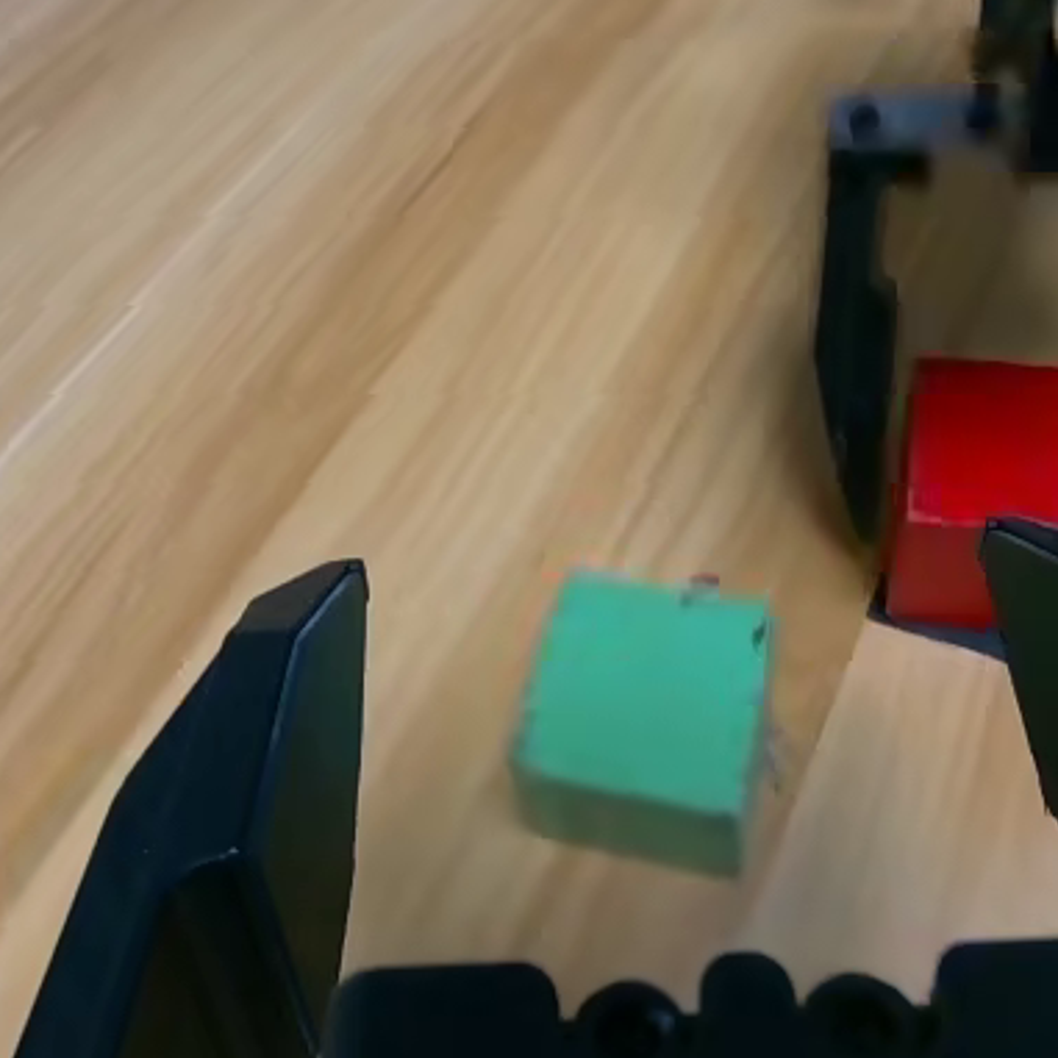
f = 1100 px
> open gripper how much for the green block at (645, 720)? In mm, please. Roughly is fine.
43 millimeters
